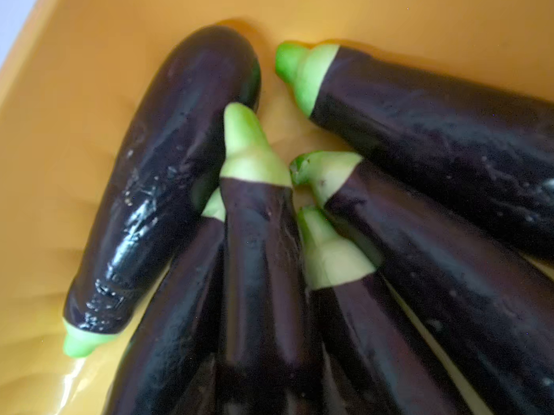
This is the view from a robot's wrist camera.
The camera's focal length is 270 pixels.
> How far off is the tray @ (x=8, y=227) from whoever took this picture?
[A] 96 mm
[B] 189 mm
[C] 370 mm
[A] 96 mm
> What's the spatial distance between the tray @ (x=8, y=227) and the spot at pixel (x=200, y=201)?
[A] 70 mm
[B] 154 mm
[A] 70 mm
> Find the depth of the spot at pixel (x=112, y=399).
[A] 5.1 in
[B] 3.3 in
[B] 3.3 in
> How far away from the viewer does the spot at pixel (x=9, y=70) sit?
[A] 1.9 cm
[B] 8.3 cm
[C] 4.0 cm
[B] 8.3 cm
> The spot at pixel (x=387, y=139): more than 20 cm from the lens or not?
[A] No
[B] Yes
[A] No
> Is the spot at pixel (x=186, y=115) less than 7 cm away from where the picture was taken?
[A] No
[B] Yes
[A] No
